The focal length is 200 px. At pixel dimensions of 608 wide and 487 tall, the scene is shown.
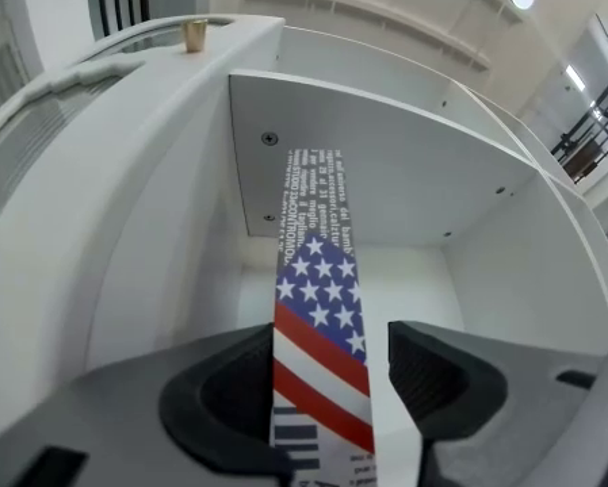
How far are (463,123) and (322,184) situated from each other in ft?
1.380

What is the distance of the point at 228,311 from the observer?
227 mm

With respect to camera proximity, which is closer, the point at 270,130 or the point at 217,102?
the point at 217,102

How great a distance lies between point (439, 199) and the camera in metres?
0.242

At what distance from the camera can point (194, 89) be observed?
0.089 meters

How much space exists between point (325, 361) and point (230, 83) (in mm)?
190

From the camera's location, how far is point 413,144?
0.557 feet

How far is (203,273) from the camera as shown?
0.487ft

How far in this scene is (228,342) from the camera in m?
0.070

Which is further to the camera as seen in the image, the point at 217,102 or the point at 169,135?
the point at 217,102

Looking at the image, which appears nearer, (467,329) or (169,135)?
(169,135)

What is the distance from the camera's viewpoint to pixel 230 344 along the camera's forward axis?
2.73 inches

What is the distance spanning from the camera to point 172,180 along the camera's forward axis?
3.64 inches

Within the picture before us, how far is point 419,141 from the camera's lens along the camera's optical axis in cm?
16.6

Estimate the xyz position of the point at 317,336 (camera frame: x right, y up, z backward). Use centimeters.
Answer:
(0.5, -3.8, -8.0)

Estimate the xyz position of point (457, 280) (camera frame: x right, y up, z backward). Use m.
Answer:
(0.295, -0.079, -0.330)

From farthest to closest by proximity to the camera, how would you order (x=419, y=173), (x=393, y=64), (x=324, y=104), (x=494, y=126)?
(x=393, y=64)
(x=494, y=126)
(x=419, y=173)
(x=324, y=104)

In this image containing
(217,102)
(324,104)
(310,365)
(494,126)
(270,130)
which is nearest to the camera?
(310,365)

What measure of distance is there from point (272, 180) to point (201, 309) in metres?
0.151

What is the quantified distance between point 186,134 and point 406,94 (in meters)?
0.498

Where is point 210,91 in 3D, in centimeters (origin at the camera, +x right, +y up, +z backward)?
(-6.2, 9.3, -10.7)

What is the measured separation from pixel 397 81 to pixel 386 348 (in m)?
0.539

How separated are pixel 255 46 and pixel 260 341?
0.262m
